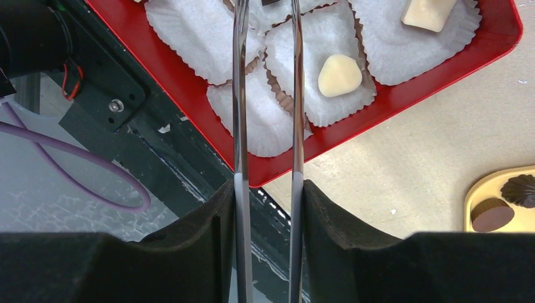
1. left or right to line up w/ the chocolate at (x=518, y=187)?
Right
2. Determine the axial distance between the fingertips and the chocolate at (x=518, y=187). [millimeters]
Approx. 44 mm
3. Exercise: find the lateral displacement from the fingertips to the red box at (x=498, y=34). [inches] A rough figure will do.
Right 5 in
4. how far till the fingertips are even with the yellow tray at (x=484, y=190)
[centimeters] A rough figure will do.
Approx. 5 cm
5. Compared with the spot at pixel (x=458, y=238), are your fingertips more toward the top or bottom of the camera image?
Top
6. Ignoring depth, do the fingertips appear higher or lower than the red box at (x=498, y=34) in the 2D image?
Lower
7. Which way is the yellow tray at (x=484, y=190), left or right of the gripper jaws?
Right
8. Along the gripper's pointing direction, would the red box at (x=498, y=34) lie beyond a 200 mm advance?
No
